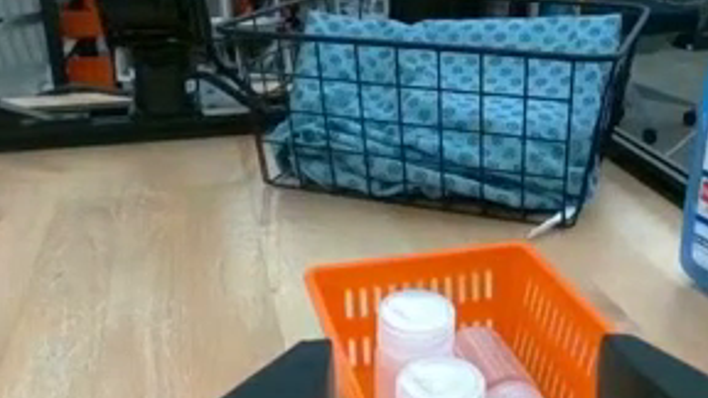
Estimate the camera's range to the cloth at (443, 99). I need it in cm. 53.7 cm
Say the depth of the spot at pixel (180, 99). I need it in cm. 72.7 cm
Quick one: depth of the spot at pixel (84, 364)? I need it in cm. 39.8 cm
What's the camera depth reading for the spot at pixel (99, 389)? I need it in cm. 37.8 cm
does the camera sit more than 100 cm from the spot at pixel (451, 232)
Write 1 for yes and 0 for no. 0
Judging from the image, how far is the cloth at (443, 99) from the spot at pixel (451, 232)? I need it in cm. 8.9 cm
